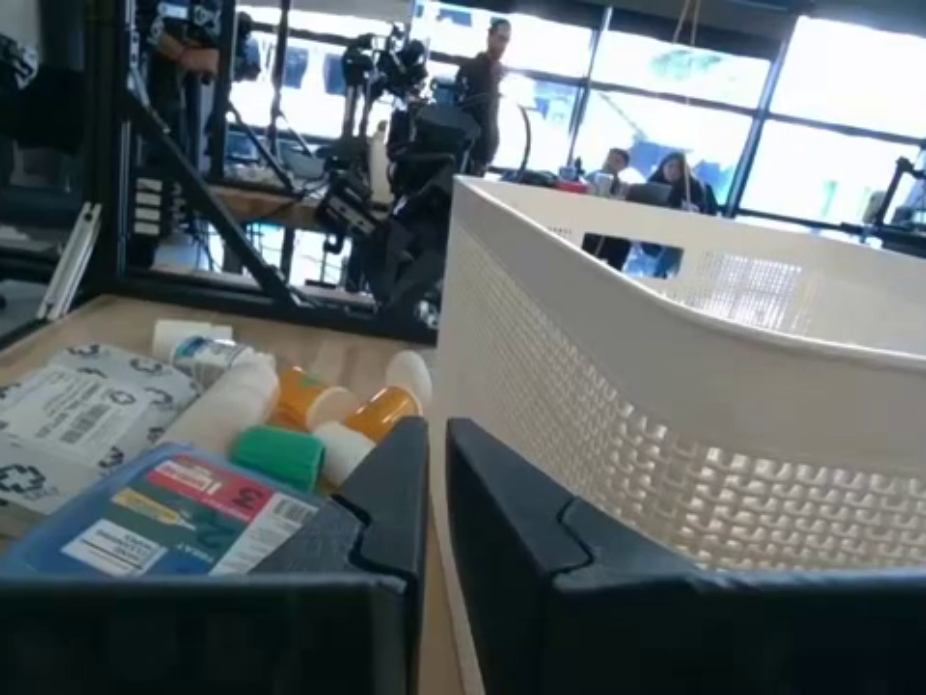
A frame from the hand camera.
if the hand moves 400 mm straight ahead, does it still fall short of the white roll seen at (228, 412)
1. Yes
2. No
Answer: 2
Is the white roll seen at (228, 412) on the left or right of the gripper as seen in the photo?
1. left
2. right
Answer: 1
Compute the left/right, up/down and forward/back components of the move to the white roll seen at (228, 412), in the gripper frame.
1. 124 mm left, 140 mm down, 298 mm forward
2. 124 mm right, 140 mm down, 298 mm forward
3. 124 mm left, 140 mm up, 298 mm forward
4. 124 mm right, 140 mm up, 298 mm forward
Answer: 1
